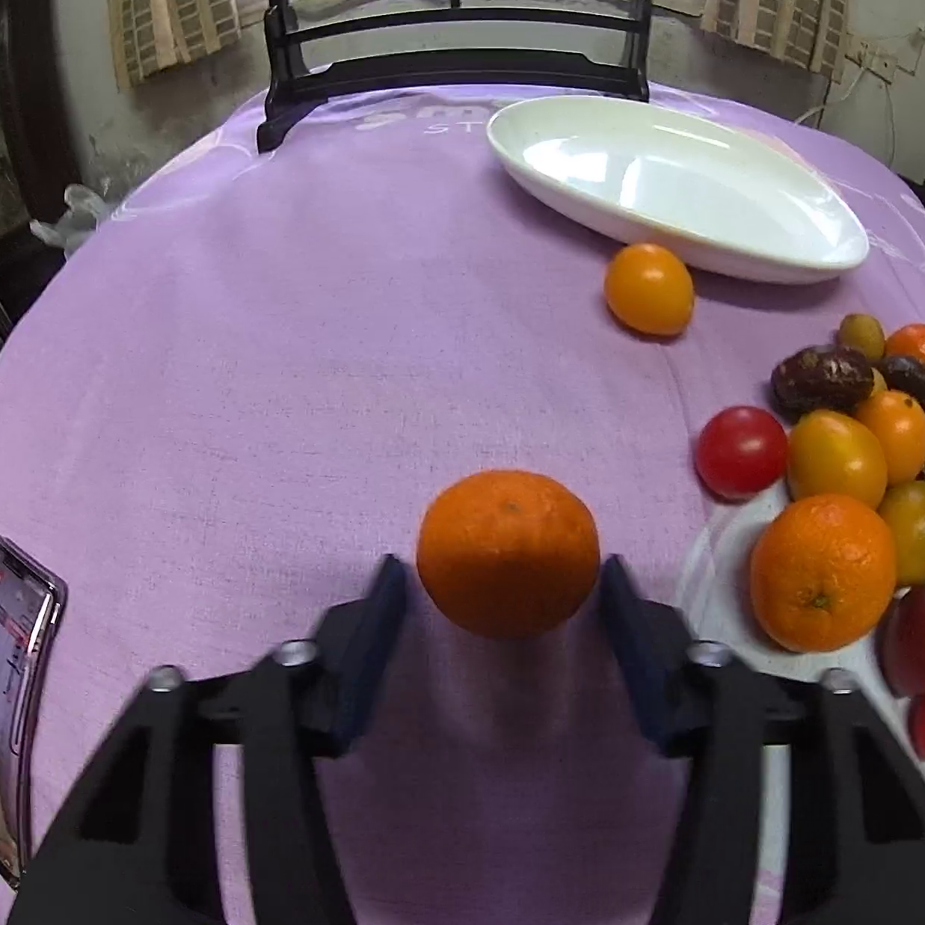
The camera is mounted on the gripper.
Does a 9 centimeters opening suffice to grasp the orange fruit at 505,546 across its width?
yes
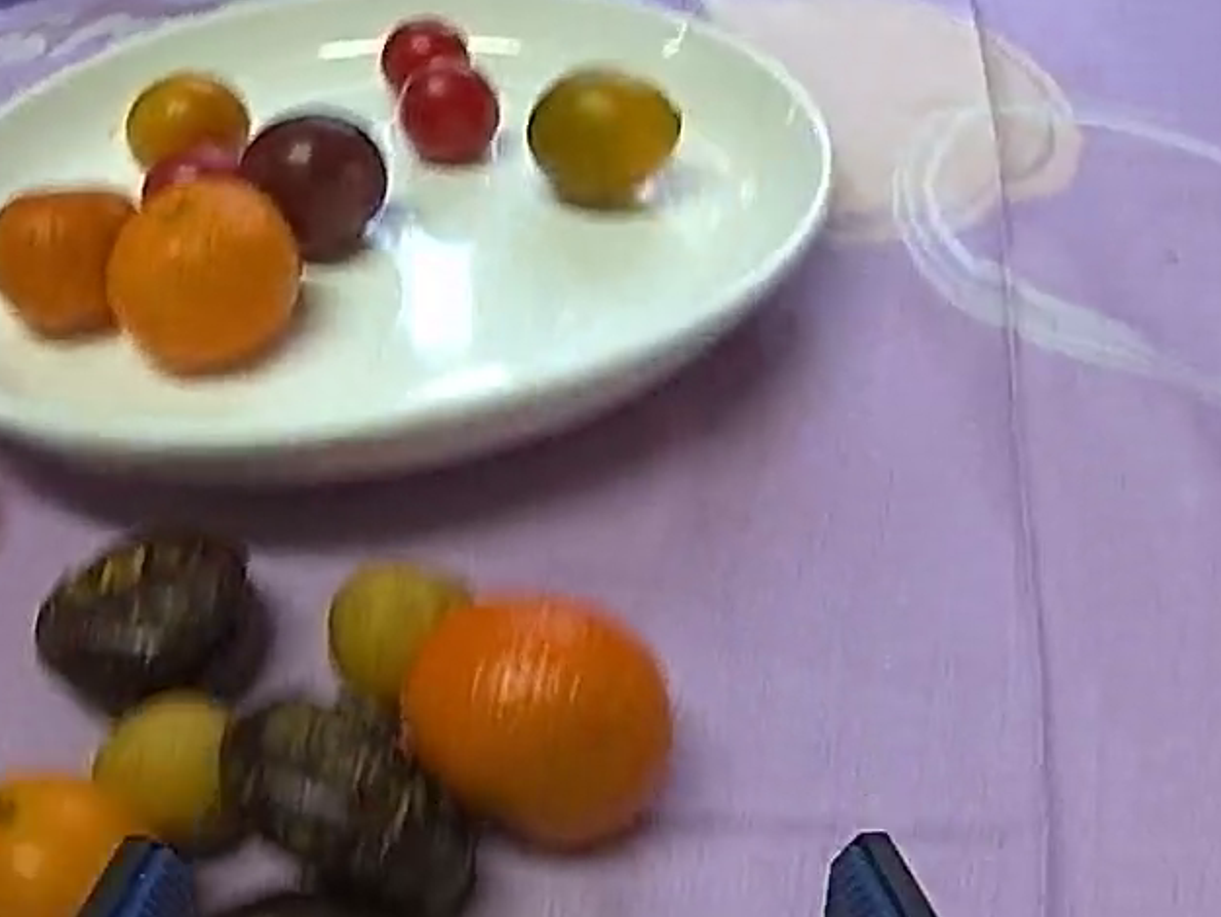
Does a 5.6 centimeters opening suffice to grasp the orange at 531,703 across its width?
yes
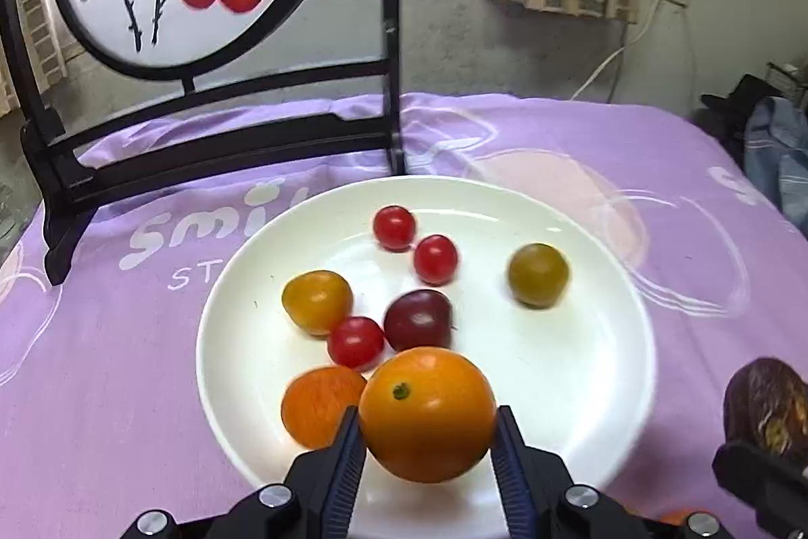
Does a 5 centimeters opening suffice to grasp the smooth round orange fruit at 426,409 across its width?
yes
